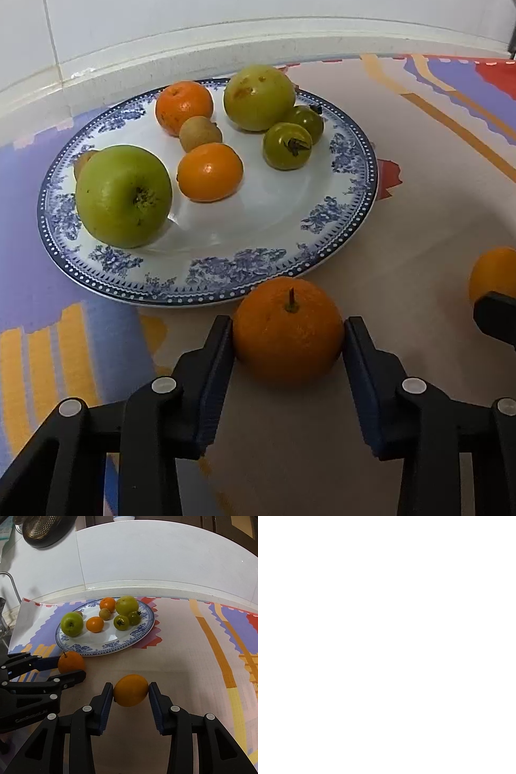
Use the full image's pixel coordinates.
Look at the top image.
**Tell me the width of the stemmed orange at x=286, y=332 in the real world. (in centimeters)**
Around 3.7 cm across.

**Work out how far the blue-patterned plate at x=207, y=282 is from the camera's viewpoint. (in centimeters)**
13.4 cm.

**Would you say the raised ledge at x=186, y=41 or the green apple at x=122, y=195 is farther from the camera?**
The raised ledge is more distant.

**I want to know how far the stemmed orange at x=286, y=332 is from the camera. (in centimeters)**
Roughly 9.6 cm.

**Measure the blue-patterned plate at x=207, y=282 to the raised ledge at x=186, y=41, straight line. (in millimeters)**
235 mm

